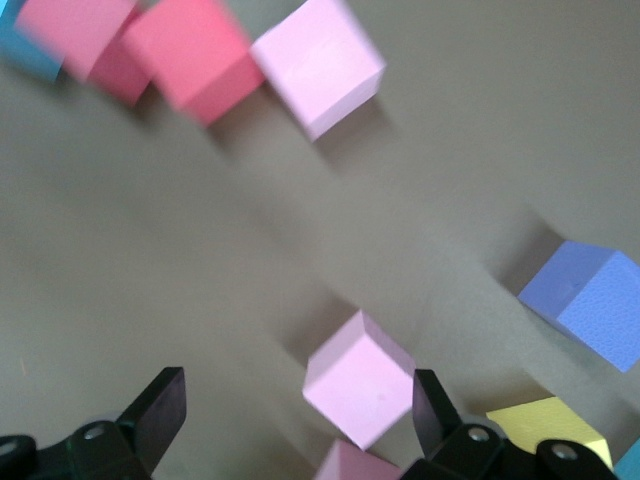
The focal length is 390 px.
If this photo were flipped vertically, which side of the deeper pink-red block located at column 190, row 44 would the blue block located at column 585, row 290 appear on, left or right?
Right

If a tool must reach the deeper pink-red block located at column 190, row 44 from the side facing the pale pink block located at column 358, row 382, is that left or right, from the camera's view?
Right

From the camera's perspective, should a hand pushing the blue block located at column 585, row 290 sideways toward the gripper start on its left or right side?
Right

